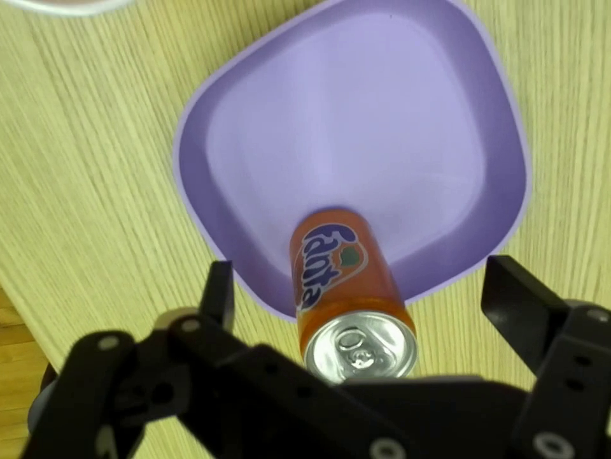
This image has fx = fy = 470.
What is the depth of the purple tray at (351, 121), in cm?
26.3
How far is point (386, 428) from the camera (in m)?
0.07
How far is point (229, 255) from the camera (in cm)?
29.4
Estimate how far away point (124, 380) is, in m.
0.10
